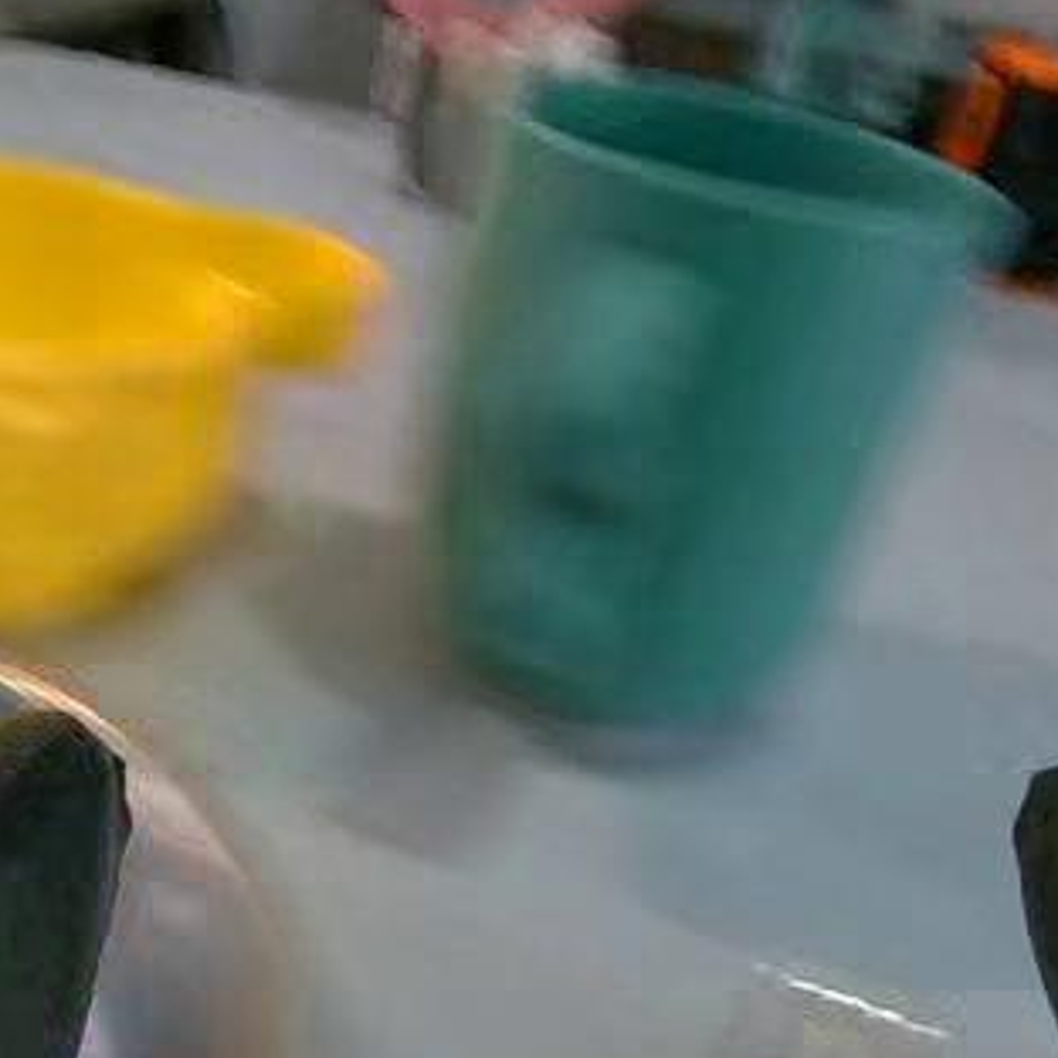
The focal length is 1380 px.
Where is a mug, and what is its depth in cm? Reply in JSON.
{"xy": [683, 398], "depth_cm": 18.7}
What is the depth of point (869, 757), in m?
0.24
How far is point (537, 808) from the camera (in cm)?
21.7
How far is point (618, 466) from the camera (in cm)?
19.5
